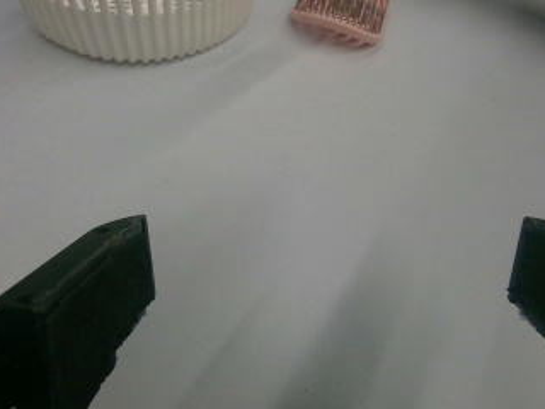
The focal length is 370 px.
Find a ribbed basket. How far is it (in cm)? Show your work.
Location: (121, 29)
Edges: (40, 31), (235, 31)
Apparent span = 235 − 40 = 195 px
True span ≈ 11.4 cm
Depth = focal length × true span ÷ apparent span = 370 × 11.4 ÷ 195 = 21.6 cm
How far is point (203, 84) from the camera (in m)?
0.223
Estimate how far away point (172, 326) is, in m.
0.134
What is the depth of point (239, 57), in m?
0.247
